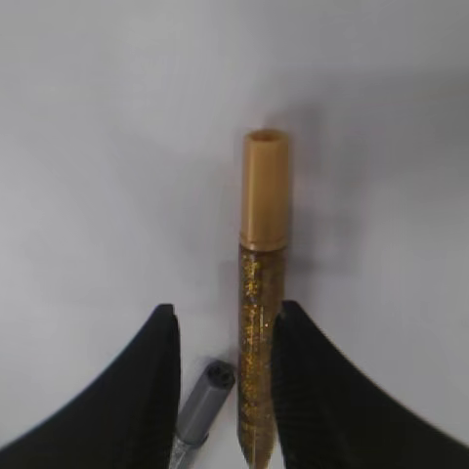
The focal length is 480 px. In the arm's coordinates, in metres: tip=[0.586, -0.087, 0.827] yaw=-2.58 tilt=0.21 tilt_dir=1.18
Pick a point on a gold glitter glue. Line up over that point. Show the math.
Gold glitter glue: at (259, 294)
Spot straight below the gripper: (236, 259)
Error right in the image ≈ 0.007 m
Error up in the image ≈ -0.009 m
Image right, in the arm's axes = (cos(yaw), sin(yaw)) = (cos(-2.58), sin(-2.58)) = (-0.846, -0.533)
Image up, in the arm's axes = (-sin(yaw), cos(yaw)) = (0.533, -0.846)
Move = error right × image right + error up × image up = 0.007 × (-0.846, -0.533) + (-0.009) × (0.533, -0.846) = (-0.011, 0.004) m
New position = tip + move = (0.586, -0.087) + (-0.011, 0.004) = (0.575, -0.083) m
Length of the move = √((-0.011)² + 0.004²) = 0.012 m
Already lined up (within 0.02 m)? 0.012 < 0.02, so yes
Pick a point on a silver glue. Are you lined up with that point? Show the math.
Silver glue: at (203, 396)
Spot straight below the gripper: (236, 259)
Error right in the image ≈ -0.009 m
Error up in the image ≈ -0.054 m
Image right, in the arm's axes = (cos(yaw), sin(yaw)) = (cos(-2.58), sin(-2.58)) = (-0.846, -0.533)
Image up, in the arm's axes = (-sin(yaw), cos(yaw)) = (0.533, -0.846)
Move = error right × image right + error up × image up = -0.009 × (-0.846, -0.533) + (-0.054) × (0.533, -0.846) = (-0.021, 0.050) m
New position = tip + move = (0.586, -0.087) + (-0.021, 0.050) = (0.565, -0.037) m
Length of the move = √((-0.021)² + 0.050²) = 0.054 m
Lined up (within 0.02 m)? 0.054 ≥ 0.02, so no
